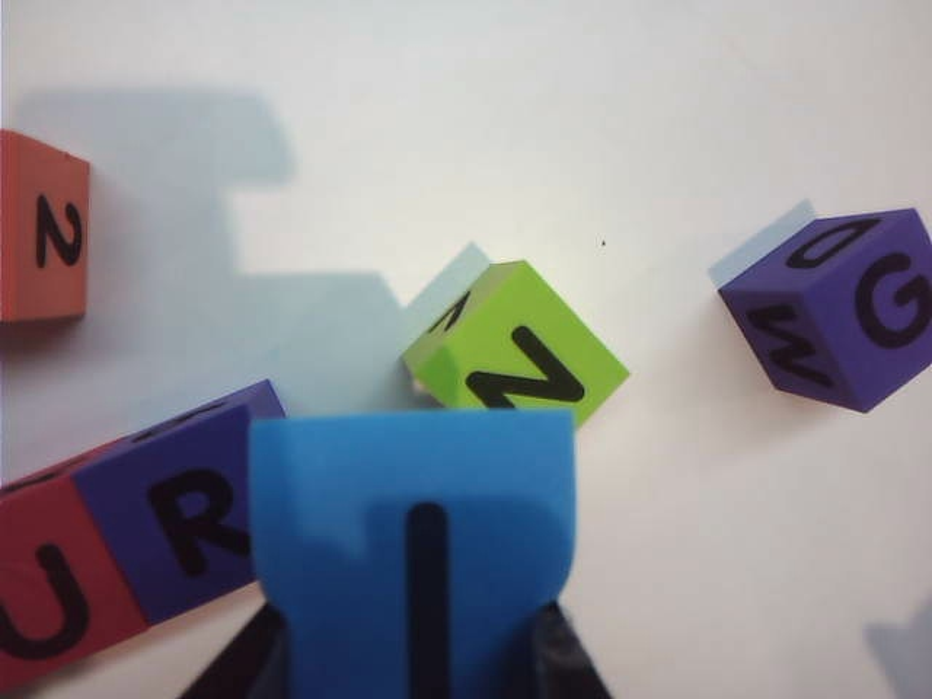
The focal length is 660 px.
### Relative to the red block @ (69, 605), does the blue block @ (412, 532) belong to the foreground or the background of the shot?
the foreground

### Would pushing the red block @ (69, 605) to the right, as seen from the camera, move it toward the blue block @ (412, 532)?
yes

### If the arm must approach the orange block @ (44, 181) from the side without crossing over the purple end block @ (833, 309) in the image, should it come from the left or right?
left

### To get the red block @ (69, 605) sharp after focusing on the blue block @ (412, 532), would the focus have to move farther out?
yes

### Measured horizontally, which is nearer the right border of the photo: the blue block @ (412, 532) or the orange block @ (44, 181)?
the blue block

